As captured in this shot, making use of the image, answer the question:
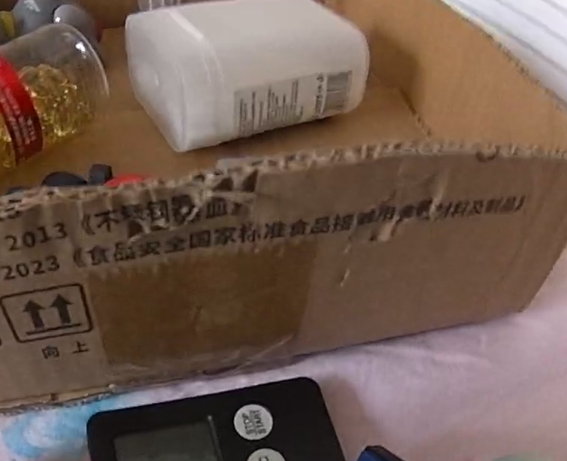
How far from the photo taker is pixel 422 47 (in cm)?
24.3

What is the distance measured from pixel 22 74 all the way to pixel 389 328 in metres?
0.149

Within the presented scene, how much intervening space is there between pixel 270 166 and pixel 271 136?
11.3 centimetres

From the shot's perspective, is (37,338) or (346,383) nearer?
(37,338)

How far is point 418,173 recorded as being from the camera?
0.128 m

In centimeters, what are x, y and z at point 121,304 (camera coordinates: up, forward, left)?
(-1.7, 12.9, 3.8)

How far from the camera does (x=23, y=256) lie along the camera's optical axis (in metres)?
0.108

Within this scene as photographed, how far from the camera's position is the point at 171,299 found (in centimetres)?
13.3

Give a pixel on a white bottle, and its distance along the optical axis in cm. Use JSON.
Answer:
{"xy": [248, 69], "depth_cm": 19.9}

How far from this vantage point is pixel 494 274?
170 millimetres

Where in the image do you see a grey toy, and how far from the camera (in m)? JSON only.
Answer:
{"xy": [30, 13], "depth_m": 0.239}

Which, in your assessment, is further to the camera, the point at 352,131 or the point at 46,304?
the point at 352,131

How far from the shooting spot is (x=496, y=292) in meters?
0.178

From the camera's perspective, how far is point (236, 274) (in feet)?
0.439

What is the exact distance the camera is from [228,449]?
0.144m

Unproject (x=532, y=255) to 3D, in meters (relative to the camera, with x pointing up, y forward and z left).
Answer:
(-0.005, 0.169, -0.081)

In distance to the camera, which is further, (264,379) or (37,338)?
(264,379)

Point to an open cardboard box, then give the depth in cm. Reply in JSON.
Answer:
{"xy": [331, 280], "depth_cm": 14.6}

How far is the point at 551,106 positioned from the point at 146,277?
0.140 metres

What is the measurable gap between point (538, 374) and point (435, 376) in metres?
0.044

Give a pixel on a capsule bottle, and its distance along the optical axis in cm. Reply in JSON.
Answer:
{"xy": [0, 114], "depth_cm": 16.9}
